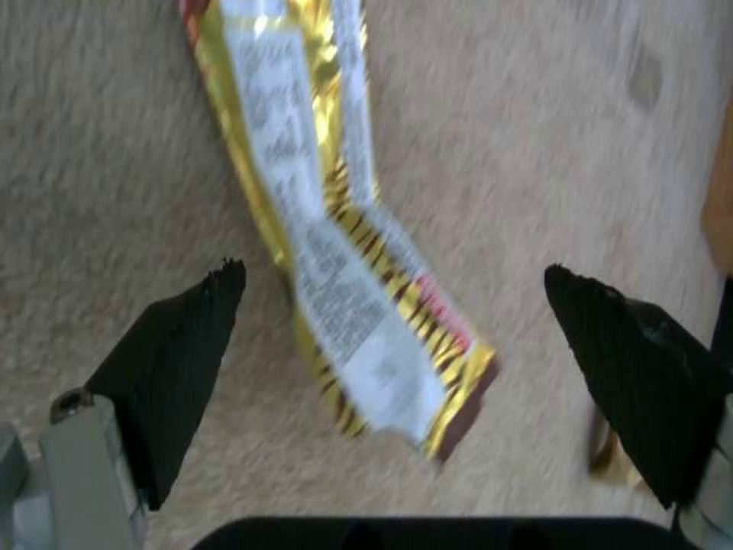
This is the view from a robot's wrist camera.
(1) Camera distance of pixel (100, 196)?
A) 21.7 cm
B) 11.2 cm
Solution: B)
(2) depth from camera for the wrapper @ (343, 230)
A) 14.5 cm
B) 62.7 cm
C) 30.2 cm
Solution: A)
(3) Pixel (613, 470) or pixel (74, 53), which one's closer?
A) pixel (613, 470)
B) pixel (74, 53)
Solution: B)
